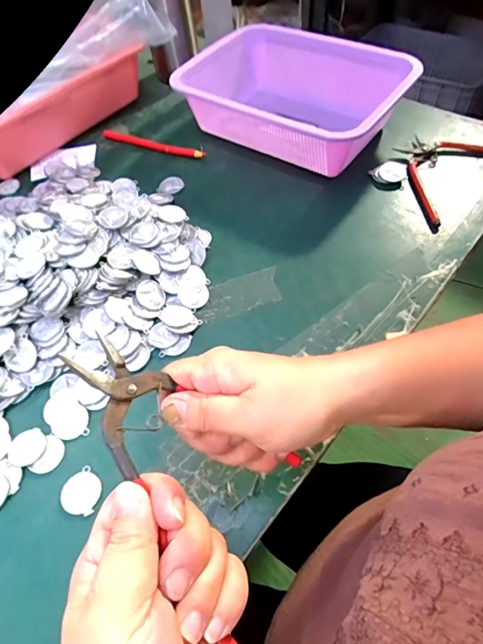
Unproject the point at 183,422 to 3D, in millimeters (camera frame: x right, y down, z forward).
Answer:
(-31, 55, 223)

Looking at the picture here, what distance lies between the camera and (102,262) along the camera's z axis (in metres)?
0.395

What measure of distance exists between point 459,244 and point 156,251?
1.006 feet

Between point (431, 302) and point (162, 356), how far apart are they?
0.829 ft

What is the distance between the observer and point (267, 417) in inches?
8.31

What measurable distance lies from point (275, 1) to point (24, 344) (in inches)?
76.87

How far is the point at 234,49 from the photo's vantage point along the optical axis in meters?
0.542

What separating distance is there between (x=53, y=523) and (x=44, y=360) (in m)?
0.135

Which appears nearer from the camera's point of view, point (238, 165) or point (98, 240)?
point (98, 240)

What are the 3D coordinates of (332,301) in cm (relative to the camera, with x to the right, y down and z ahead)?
(8.5, -1.9, 38.7)

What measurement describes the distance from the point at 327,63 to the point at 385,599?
582 mm

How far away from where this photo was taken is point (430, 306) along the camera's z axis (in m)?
0.380

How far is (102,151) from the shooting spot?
21.59 inches

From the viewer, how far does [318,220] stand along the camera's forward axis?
0.452 m

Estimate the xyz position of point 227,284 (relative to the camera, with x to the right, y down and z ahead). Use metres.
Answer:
(-0.014, -0.037, 0.410)

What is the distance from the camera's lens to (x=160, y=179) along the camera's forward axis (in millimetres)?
517

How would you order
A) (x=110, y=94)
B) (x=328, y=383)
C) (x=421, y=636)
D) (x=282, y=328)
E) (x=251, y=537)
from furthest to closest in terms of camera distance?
(x=110, y=94) → (x=282, y=328) → (x=251, y=537) → (x=328, y=383) → (x=421, y=636)

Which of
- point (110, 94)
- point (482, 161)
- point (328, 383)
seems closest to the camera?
point (328, 383)

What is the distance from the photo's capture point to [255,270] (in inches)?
16.36

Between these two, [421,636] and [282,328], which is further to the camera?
[282,328]

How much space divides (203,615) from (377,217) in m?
0.395

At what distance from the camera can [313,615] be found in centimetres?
28.6

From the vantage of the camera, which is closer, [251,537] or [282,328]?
[251,537]
